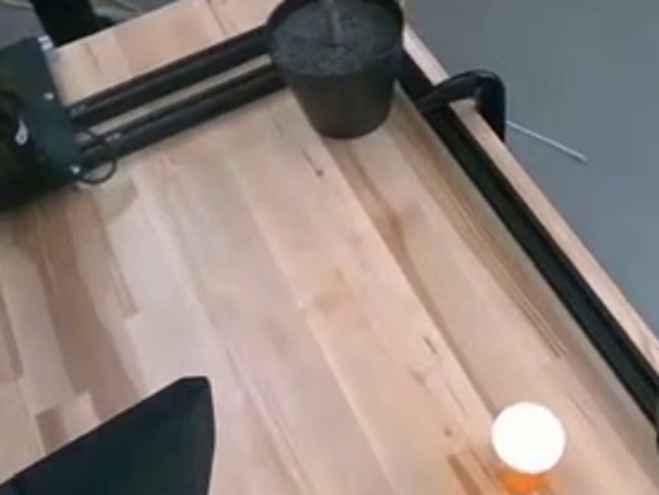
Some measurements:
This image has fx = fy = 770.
Q: Which is the more distant of pixel 74,53 and pixel 327,63? Use a full sentence.
A: Comparing how far pixel 74,53 and pixel 327,63 are from the camera, the farther is pixel 74,53.
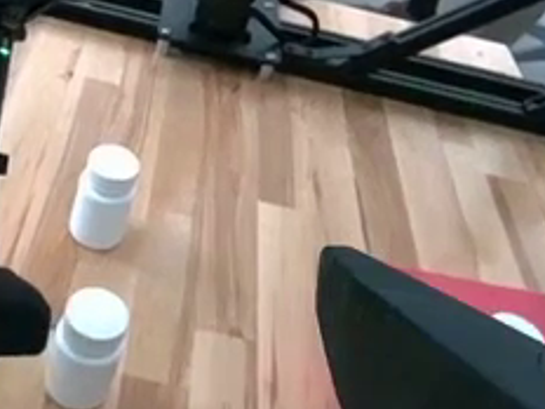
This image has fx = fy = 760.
Q: Which is the more distant of pixel 109,266 and pixel 19,287? Use a full sentence.
A: Comparing how far pixel 109,266 and pixel 19,287 are from the camera, the farther is pixel 109,266.
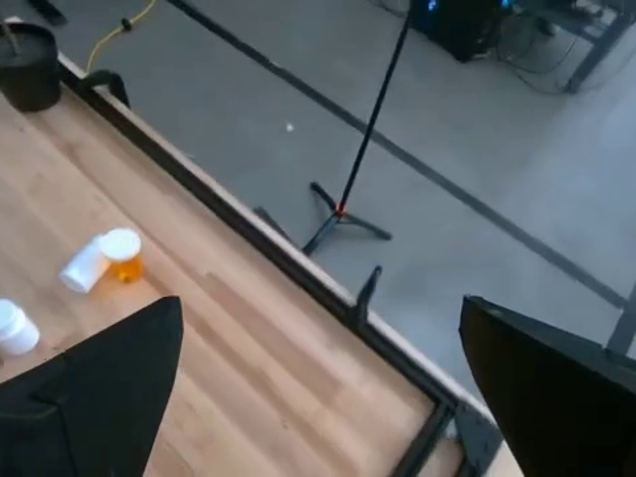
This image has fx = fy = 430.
Q: Which is the more distant of pixel 81,51 and pixel 118,260? Use a full sentence.
A: Comparing how far pixel 81,51 and pixel 118,260 are from the camera, the farther is pixel 81,51.
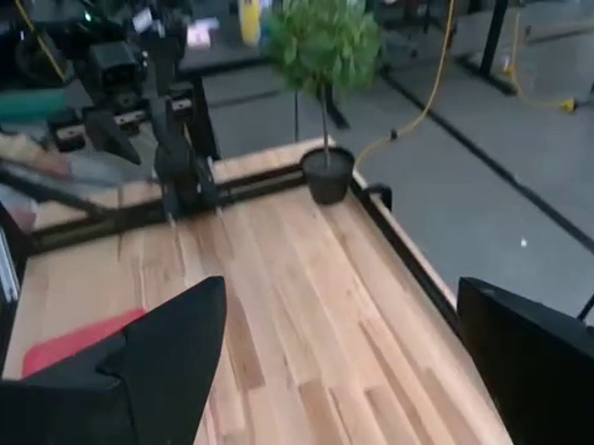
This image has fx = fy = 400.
Q: Which is the more distant of pixel 464,41 and pixel 296,146? Use a full sentence.
A: Comparing how far pixel 464,41 and pixel 296,146 are from the camera, the farther is pixel 464,41.
